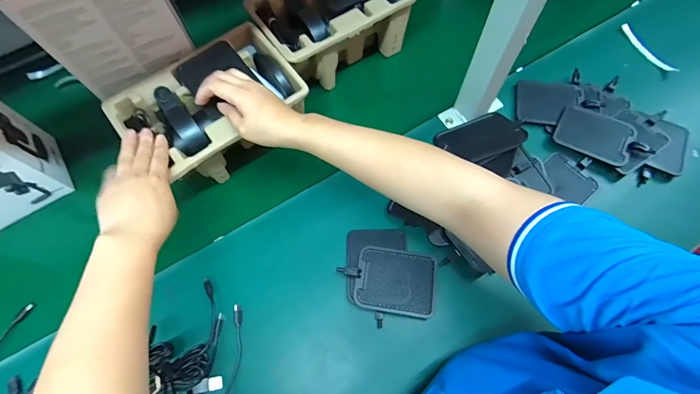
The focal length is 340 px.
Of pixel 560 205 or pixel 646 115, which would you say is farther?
pixel 646 115

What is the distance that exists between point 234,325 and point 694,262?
0.432 meters

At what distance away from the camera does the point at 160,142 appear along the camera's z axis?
0.414 meters

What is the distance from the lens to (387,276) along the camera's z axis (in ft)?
1.420

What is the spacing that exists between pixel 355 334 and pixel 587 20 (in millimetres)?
865

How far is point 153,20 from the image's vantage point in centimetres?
43.1

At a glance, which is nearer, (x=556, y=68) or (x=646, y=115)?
(x=646, y=115)

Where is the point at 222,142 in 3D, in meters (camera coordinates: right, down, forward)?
(-0.155, -0.066, 0.418)

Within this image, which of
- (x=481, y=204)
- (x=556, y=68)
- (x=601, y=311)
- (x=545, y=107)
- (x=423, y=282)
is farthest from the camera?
(x=556, y=68)

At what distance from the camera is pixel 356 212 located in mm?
487

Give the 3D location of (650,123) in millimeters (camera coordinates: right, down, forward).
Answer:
(439, -108, 499)

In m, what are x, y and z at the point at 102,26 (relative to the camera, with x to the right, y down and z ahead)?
(-0.293, -0.202, 0.405)

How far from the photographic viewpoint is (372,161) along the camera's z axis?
35.4 centimetres

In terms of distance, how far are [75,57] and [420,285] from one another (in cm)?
51.0

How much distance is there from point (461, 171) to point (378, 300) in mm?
193

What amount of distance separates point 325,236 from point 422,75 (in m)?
0.518

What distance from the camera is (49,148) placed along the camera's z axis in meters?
0.513

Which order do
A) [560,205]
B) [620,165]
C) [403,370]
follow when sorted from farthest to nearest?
1. [620,165]
2. [403,370]
3. [560,205]

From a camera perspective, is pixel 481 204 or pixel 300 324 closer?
pixel 481 204

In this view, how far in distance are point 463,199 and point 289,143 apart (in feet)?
0.648

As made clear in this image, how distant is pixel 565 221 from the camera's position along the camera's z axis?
0.263 metres

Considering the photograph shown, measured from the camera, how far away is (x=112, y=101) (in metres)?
0.430

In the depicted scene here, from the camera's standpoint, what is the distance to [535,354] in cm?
27.8
